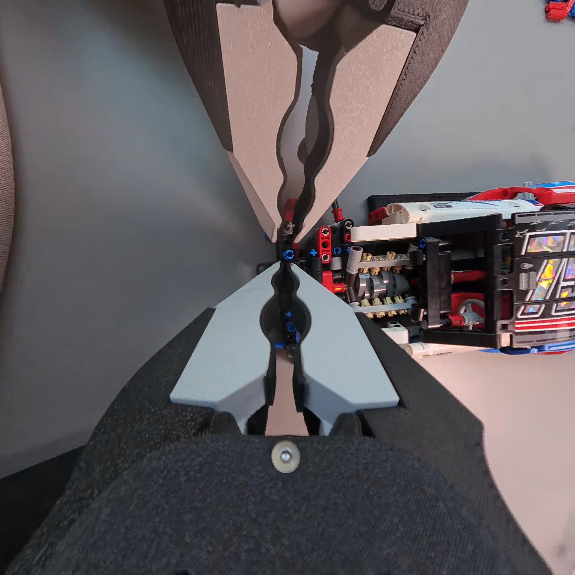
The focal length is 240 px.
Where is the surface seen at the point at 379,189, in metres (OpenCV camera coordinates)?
(0.070, -0.075, 0.184)

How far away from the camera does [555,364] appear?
224mm

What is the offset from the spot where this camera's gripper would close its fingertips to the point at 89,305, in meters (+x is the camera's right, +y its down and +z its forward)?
(-0.129, 0.026, 0.005)

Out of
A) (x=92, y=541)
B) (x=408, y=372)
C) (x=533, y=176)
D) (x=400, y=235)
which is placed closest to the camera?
(x=92, y=541)

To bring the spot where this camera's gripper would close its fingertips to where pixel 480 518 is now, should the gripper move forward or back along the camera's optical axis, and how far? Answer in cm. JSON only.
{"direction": "back", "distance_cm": 11.1}

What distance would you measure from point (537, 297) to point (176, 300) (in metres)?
0.214

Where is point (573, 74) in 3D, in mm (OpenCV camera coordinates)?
(240, -179, 203)

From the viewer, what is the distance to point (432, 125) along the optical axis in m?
0.186

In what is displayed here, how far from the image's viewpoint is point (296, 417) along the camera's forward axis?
0.187m

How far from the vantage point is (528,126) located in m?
0.200

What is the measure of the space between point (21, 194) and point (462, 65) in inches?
12.65

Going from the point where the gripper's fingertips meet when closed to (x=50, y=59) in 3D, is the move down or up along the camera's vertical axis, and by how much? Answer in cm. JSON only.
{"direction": "up", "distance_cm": 12.1}

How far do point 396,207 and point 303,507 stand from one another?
0.155 meters

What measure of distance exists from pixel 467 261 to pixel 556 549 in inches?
12.98

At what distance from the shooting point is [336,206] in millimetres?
160

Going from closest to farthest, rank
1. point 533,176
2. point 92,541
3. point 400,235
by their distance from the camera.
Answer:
point 92,541 < point 400,235 < point 533,176

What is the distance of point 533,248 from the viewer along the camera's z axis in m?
0.126

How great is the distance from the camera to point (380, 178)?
0.601ft

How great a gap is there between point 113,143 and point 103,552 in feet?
0.634

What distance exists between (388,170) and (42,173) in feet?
0.758

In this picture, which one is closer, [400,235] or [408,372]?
[408,372]

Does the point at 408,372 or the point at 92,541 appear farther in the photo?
the point at 408,372

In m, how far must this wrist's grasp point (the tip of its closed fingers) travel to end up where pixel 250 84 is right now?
0.090

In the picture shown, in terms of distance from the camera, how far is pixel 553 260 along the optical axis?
12.9cm

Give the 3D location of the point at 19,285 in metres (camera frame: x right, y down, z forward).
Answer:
(-0.167, -0.001, 0.150)

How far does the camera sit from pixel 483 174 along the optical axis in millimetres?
197

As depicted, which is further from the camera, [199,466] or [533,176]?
[533,176]
